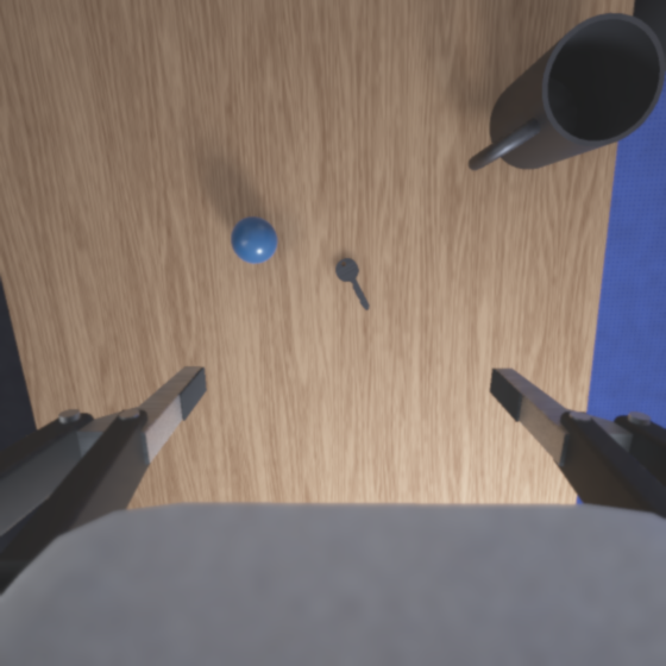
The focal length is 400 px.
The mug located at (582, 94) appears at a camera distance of 29.5 cm.
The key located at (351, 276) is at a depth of 34.3 cm.
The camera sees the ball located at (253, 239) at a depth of 30.6 cm.
